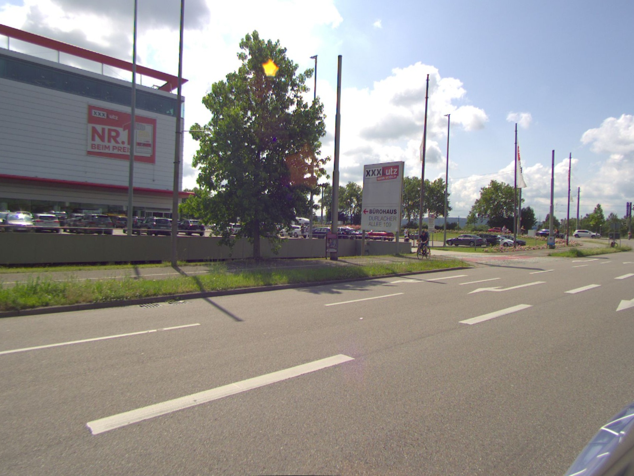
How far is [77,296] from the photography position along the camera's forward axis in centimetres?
804

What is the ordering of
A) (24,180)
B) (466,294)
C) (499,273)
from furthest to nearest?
1. (24,180)
2. (499,273)
3. (466,294)

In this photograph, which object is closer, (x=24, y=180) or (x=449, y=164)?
(x=449, y=164)

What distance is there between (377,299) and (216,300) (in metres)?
3.82

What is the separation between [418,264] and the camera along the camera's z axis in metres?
17.3

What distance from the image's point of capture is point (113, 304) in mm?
8319

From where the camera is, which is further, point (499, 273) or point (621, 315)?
point (499, 273)

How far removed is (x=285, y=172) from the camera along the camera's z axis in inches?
627

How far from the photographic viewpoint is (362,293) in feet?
34.2

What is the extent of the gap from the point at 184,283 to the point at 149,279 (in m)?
0.93

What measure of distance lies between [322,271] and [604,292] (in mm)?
7960

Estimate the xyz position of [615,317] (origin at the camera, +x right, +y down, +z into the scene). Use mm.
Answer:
(5507, 1409, 7575)

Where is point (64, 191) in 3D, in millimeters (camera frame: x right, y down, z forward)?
(-40964, -7179, 61767)

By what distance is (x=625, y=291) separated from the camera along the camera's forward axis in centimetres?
1108

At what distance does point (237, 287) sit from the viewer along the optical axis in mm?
10455

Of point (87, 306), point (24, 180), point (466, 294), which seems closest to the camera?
point (87, 306)

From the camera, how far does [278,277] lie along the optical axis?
464 inches

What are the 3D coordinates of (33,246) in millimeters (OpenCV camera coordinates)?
(-12470, 342, 16726)

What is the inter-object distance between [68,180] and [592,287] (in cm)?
6500

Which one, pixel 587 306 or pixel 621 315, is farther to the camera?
pixel 587 306

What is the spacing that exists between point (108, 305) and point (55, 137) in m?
66.5

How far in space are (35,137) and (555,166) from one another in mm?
70683

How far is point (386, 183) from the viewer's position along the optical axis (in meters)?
25.1
